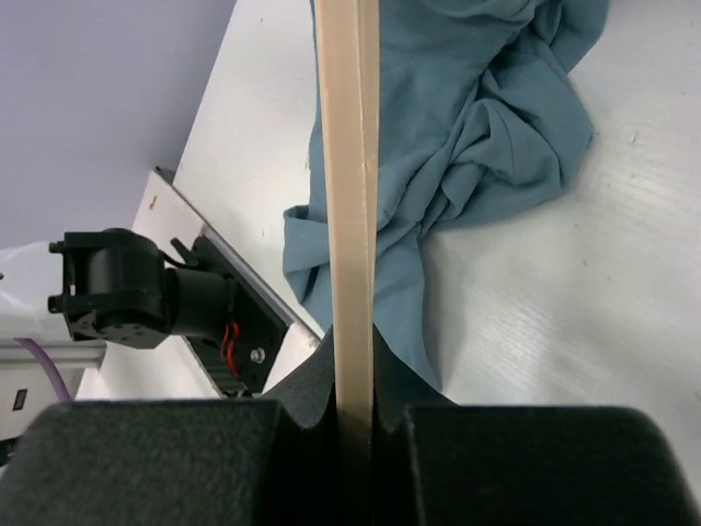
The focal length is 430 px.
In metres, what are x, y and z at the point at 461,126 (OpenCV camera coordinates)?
(0.057, -0.080, 0.240)

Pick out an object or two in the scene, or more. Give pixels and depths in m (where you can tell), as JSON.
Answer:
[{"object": "t-shirt", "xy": [482, 132], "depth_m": 0.228}, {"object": "hanger", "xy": [348, 164]}]

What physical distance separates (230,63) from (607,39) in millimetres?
428

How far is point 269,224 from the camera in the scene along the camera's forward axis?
416 mm

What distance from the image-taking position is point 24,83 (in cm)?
48.3

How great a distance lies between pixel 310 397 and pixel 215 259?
403 millimetres

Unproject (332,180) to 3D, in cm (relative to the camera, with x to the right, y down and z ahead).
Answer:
(-0.4, -1.4, 6.7)

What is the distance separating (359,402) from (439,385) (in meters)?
0.198

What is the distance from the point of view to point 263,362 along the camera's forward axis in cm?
37.4

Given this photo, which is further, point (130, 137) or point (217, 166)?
point (130, 137)

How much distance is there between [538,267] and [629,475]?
22.1 cm

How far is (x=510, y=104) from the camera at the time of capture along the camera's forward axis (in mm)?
227

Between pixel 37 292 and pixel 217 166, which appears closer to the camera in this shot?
pixel 37 292

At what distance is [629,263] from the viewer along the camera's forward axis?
20.6 centimetres

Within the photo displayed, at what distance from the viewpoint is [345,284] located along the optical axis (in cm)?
7.1

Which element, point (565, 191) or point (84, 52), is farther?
point (84, 52)

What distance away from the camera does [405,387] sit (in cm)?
8.8

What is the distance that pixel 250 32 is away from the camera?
49.4 centimetres
